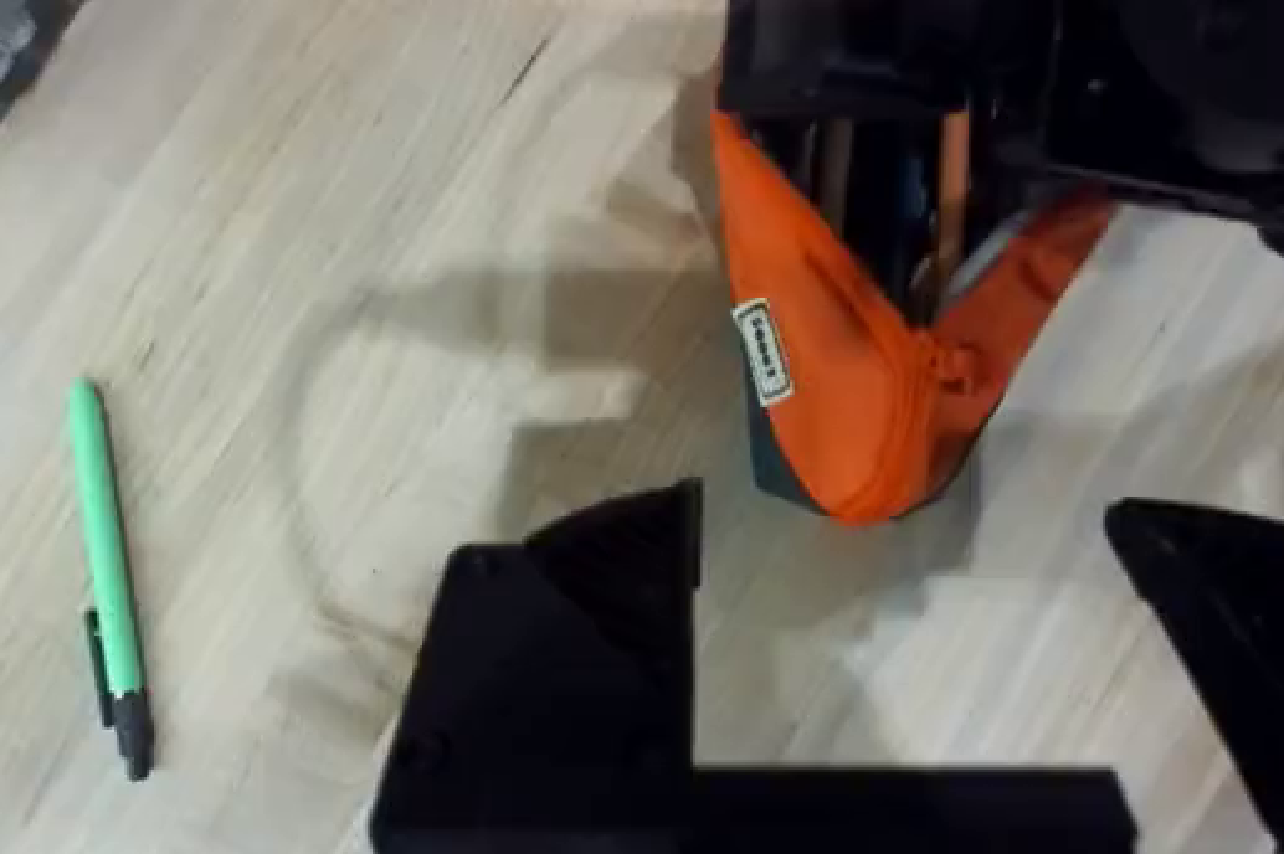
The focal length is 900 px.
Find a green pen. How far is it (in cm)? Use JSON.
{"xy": [105, 569], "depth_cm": 32.3}
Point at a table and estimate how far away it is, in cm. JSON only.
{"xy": [363, 224], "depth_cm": 33.9}
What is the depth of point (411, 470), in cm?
34.5
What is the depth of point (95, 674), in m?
0.327
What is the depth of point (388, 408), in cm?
34.3
